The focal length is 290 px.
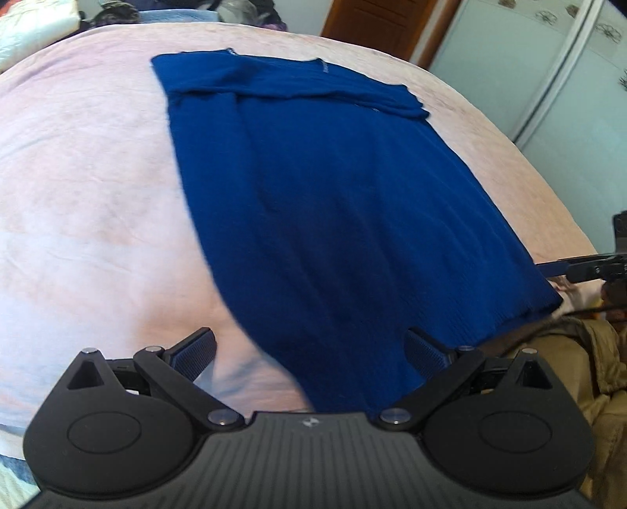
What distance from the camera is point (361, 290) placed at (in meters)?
0.184

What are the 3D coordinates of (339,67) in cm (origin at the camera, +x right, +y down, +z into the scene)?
(6.1, -39.8, 50.9)

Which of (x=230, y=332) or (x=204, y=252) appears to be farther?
(x=204, y=252)

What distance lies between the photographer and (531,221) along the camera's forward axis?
1.223 feet

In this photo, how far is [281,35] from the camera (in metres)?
0.650

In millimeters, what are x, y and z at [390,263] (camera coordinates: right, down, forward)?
(58, 2, 206)

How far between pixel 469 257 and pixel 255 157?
20.5 cm

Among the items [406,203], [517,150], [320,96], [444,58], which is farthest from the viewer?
[444,58]

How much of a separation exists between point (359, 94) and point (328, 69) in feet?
0.512

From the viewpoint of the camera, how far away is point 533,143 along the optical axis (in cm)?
82.9

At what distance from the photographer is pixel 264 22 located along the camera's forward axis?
1630 mm

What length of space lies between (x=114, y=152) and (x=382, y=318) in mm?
255

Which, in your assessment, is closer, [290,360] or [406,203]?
[290,360]

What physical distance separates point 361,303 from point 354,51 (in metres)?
0.869

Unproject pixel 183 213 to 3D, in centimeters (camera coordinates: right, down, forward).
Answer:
(-8.8, -3.2, 18.9)

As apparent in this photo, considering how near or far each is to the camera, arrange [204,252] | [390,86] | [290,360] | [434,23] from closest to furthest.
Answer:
[290,360], [204,252], [390,86], [434,23]

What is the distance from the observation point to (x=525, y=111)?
2.718 ft

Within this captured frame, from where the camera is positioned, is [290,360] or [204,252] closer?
[290,360]

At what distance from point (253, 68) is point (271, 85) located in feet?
0.201

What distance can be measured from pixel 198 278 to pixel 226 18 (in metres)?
2.083

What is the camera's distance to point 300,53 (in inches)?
21.35

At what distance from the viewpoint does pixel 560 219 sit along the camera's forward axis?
440 millimetres

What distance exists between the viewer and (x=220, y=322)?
0.497ft
